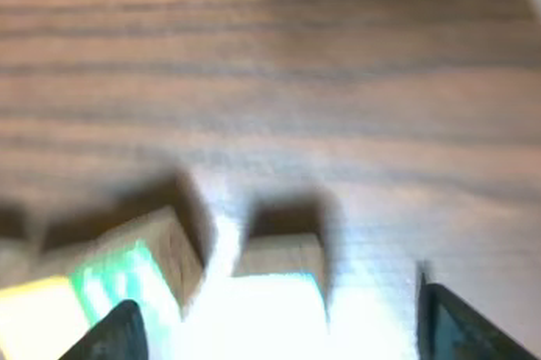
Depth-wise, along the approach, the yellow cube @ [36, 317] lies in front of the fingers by 2.1 inches.
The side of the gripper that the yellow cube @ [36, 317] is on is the left.
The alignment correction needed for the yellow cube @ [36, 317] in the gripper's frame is 3.0 inches to the left and 1.8 inches down.
